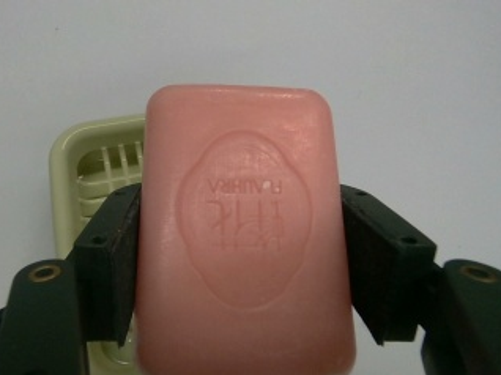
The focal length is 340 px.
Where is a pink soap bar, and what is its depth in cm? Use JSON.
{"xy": [243, 303], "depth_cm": 6.9}
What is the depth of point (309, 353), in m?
0.068
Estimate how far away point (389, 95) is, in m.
0.236
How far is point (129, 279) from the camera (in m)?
0.073
